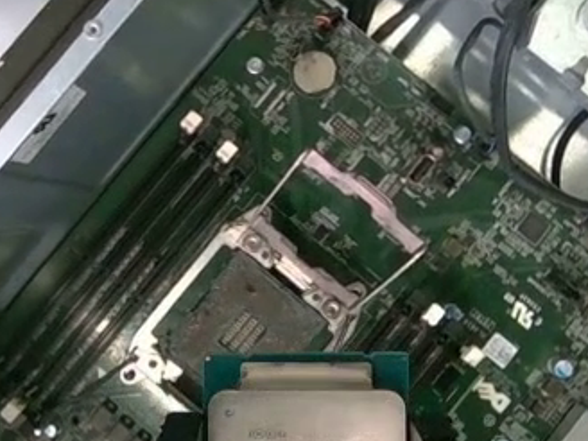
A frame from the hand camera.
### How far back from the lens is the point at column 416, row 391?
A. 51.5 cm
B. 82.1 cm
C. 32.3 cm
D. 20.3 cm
C. 32.3 cm

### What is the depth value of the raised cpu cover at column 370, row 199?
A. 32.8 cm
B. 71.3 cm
A. 32.8 cm

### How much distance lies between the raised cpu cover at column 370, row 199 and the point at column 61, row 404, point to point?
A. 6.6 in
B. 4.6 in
A. 6.6 in

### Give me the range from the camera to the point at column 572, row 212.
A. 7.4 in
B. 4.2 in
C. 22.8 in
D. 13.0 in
D. 13.0 in

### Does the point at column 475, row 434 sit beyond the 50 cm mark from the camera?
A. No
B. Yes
A. No

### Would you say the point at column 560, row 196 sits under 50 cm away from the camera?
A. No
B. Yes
B. Yes

